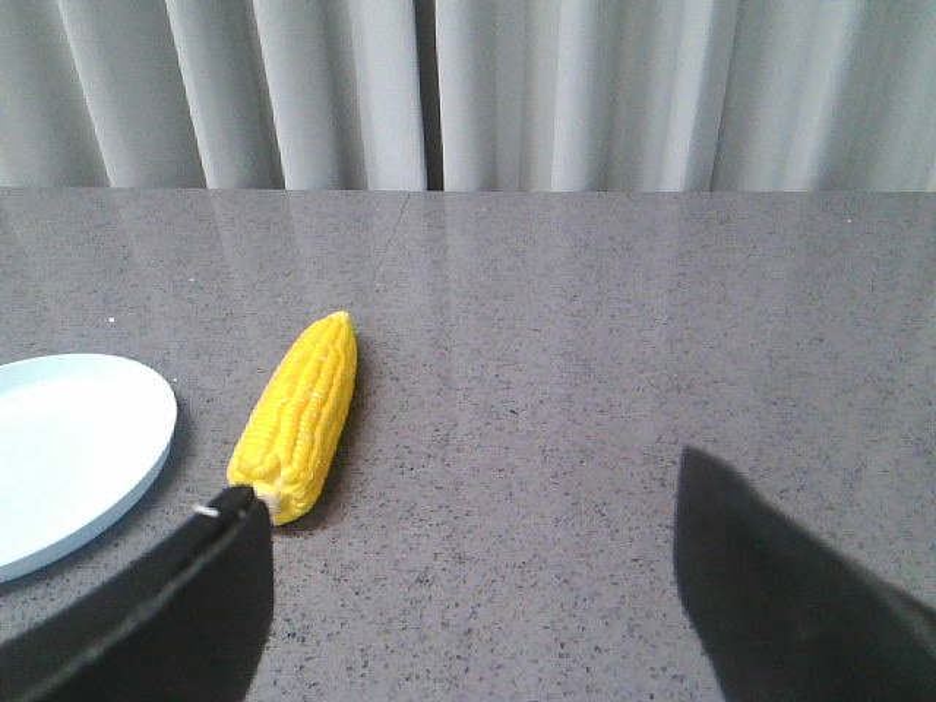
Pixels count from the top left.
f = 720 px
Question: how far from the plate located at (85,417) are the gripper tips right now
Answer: 0.413 m.

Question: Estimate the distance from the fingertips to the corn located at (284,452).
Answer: 0.263 m.

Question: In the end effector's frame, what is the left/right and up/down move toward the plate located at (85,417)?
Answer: Left by 0.241 m, then down by 0.137 m.

